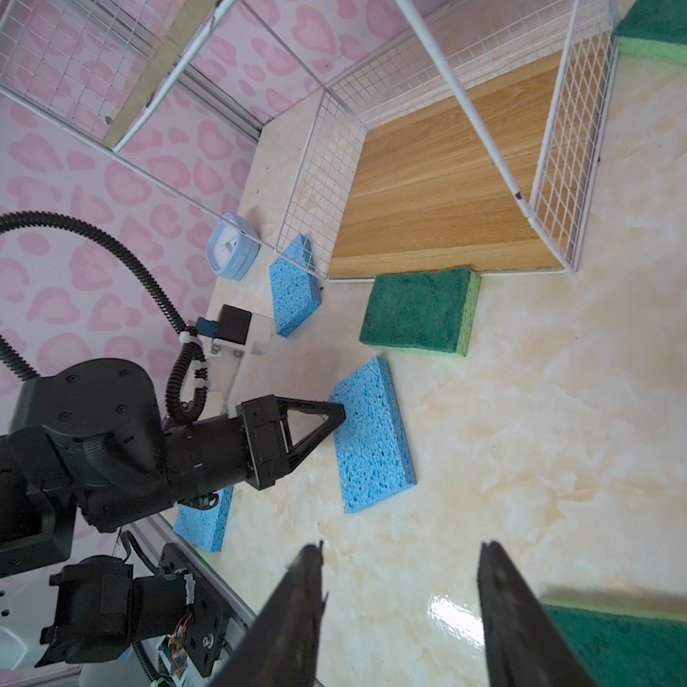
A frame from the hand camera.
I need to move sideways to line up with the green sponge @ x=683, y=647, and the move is 14 cm to the right.
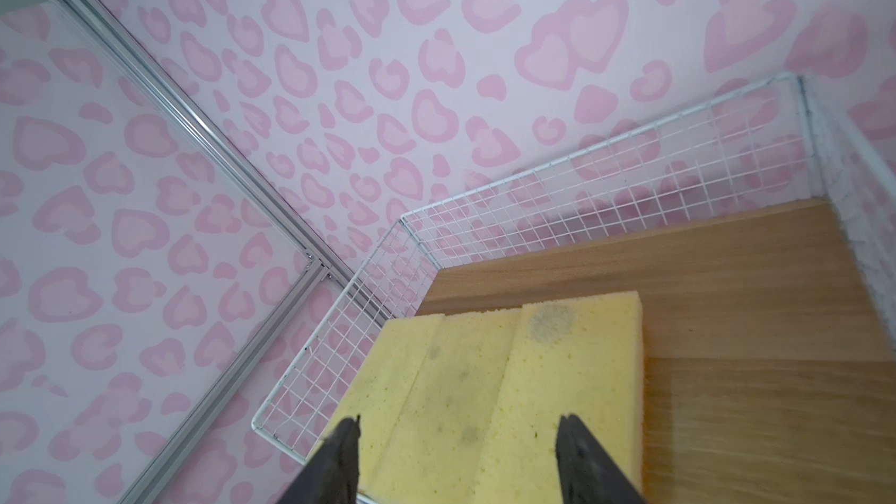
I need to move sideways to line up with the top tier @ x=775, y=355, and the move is 14 cm to the right.
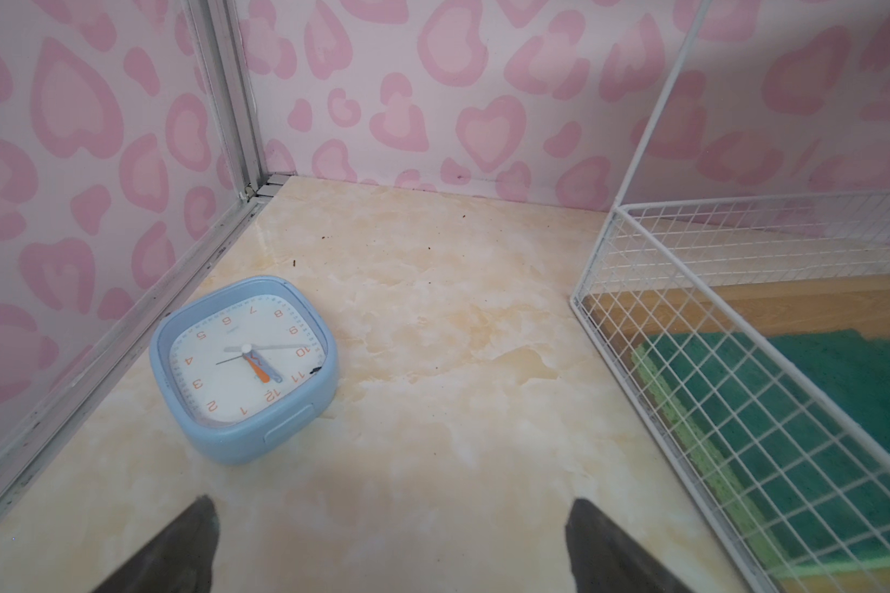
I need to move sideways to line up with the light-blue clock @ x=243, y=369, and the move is 8 cm to the left.
